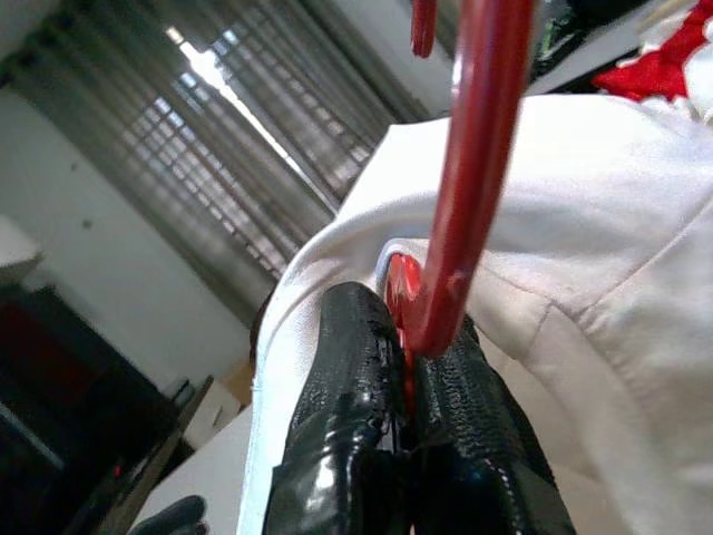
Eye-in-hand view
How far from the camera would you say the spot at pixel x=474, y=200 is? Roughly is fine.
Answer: 7 cm
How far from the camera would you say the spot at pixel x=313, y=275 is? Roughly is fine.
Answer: 13 cm
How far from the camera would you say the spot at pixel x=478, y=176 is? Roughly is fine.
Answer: 6 cm
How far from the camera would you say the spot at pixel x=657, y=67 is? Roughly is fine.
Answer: 68 cm
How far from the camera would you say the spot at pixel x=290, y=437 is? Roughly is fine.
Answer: 6 cm
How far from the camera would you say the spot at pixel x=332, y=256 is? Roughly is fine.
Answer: 13 cm
